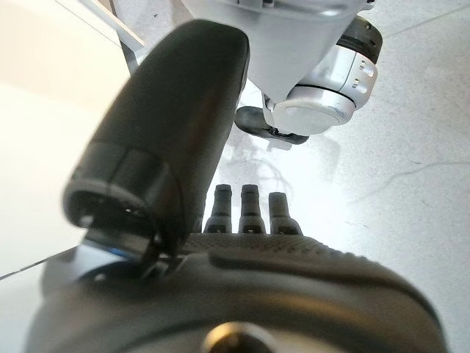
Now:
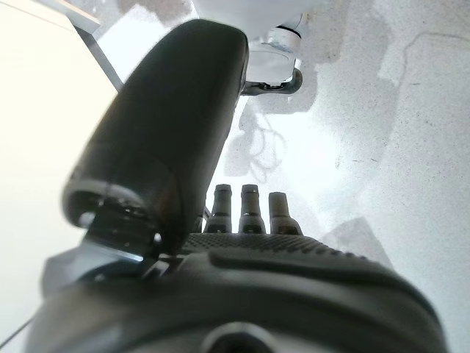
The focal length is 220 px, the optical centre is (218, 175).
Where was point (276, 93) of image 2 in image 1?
[283, 140]
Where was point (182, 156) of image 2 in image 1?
on the gripper
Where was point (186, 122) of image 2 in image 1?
on the gripper
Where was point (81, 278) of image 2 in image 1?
on the gripper
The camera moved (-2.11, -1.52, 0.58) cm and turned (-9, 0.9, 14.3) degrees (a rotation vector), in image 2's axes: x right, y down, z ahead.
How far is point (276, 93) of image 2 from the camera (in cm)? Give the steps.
Match in image 1: (283, 140)
Lens distortion: small
Without the rotation = (283, 140) rotated by (9, -0.9, -14.3) degrees = (267, 88)
Disparity in x = 267 - 276 = -9 px, too small to triangulate
Estimated depth ≈ 56.1 cm
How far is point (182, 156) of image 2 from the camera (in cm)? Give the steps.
Match in image 1: it moves with the camera, so can't triangulate
Estimated depth ≈ 5.2 cm
